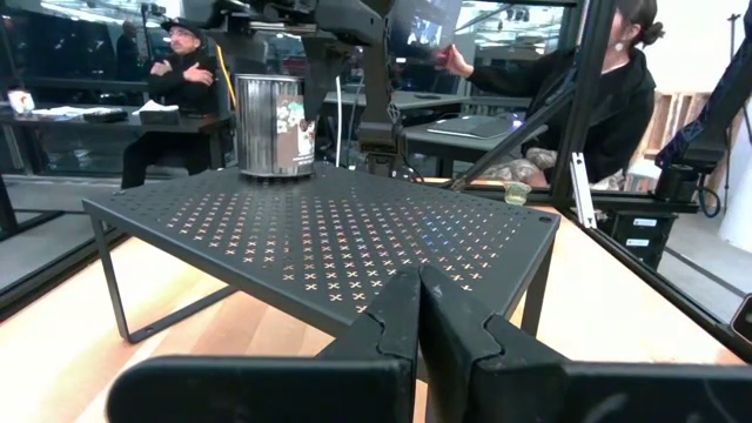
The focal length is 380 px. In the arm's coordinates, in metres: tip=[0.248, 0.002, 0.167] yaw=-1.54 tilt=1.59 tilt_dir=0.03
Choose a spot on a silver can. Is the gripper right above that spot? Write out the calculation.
Silver can: pixel (274, 125)
Going straight down, the gripper lands: below the image
Offset right in the image: about -0.105 m
Offset up in the image: about 0.250 m
Image right, in the arm's axes = (cos(yaw), sin(yaw)) = (cos(-1.54), sin(-1.54)) = (0.031, -1.000)
Image up, in the arm's axes = (-sin(yaw), cos(yaw)) = (1.000, 0.031)
Move = offset right * image right + offset up * image up = -0.105 * (0.031, -1.000) + 0.250 * (1.000, 0.031) = (0.247, 0.113) m
Goal = tip + move = (0.248, 0.002) + (0.247, 0.113) = (0.495, 0.115) m
Distance to move = sqrt(0.247^2 + 0.113^2) = 0.272 m
Lined up (within 0.02 m)? 0.272 >= 0.02, so no
